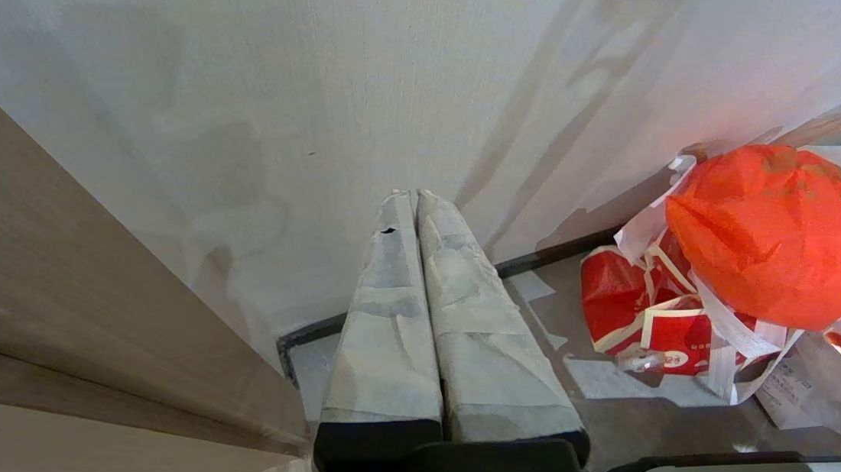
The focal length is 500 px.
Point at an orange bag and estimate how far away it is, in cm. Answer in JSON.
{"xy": [761, 207], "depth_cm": 47.4}
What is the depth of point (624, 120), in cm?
46.3
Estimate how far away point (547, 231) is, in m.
0.679
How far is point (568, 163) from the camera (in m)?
0.506
